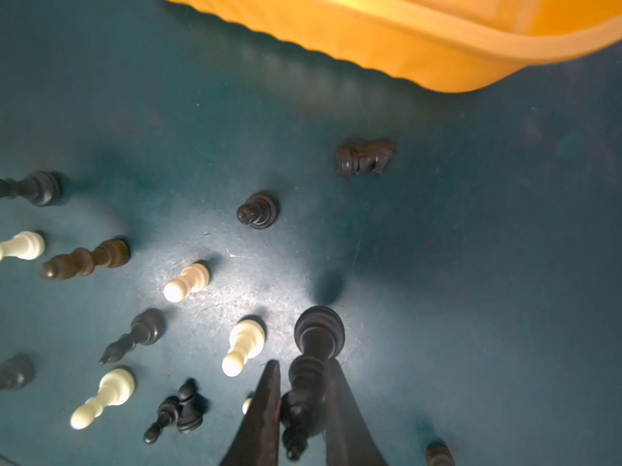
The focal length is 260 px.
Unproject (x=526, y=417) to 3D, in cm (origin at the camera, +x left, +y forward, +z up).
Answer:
(-12.8, 16.7, -10.3)

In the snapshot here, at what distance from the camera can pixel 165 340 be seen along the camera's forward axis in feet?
0.557

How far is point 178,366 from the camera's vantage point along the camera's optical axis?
0.563 ft

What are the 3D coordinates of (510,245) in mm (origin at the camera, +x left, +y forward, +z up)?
(-112, 156, -7)

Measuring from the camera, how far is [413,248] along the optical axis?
0.518 feet

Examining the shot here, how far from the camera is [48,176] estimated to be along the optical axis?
153mm

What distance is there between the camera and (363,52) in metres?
0.123

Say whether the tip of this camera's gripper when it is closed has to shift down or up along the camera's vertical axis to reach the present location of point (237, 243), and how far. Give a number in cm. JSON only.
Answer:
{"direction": "up", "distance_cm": 4.4}

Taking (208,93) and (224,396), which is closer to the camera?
(208,93)

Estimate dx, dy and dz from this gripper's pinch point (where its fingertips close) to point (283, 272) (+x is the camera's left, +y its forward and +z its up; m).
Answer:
(0.011, 0.066, 0.027)

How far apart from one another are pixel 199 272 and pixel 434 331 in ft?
0.477

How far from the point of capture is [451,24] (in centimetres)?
8.2

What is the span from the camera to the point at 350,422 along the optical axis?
0.067 m

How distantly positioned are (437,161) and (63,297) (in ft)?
0.834

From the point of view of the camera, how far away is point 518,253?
15.6 cm

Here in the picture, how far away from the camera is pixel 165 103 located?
153 mm

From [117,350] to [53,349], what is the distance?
0.275ft

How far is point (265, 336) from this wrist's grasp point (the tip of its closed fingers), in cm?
7.6

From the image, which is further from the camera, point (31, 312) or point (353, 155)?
point (31, 312)

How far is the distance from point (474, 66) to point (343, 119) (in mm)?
64

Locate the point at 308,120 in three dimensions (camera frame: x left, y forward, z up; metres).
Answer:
(0.002, 0.152, 0.061)

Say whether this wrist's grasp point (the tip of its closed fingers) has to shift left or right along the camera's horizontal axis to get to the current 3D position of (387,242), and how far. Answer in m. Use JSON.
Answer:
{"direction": "right", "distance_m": 0.050}

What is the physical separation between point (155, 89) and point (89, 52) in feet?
0.156

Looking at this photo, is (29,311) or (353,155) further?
(29,311)

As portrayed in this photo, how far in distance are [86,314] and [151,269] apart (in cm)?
5.8
